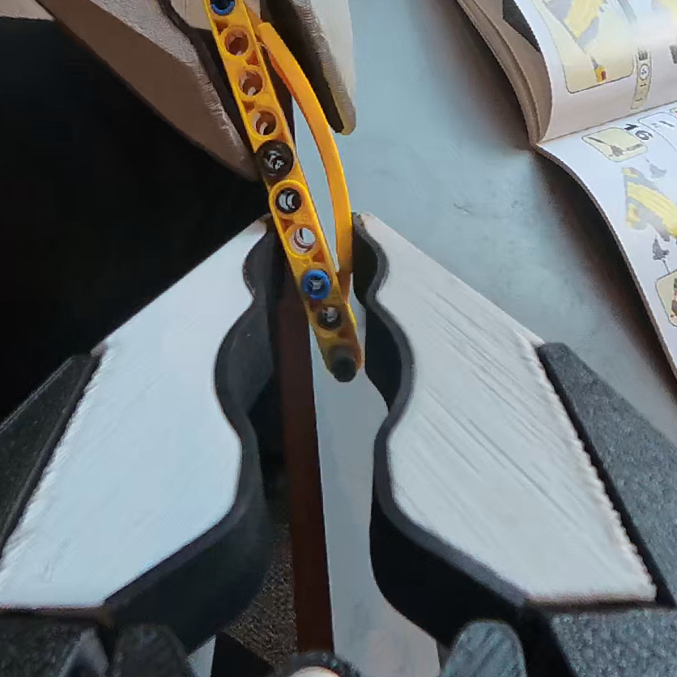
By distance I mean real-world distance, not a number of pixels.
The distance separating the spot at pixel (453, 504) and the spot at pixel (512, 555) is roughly 0.8 cm.
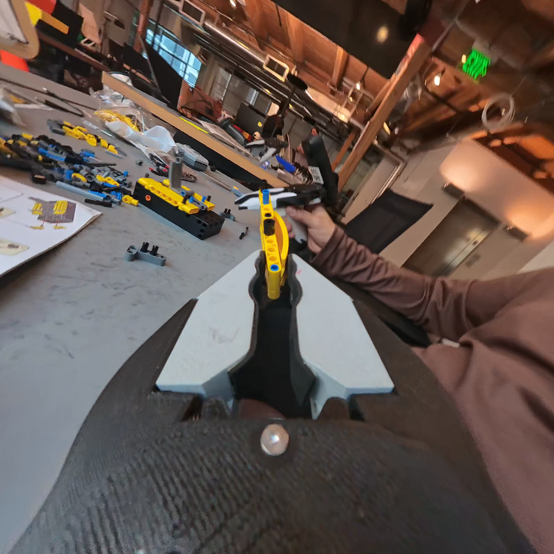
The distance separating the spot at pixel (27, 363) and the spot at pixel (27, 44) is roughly 67.7 cm.
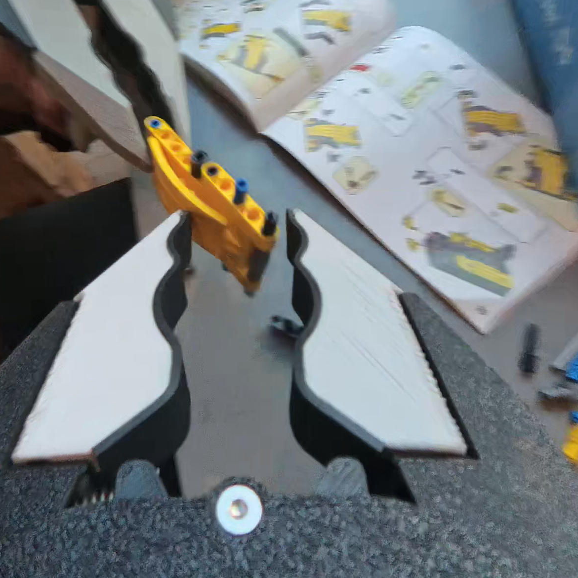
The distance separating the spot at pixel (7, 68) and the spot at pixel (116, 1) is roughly 7.8 cm.
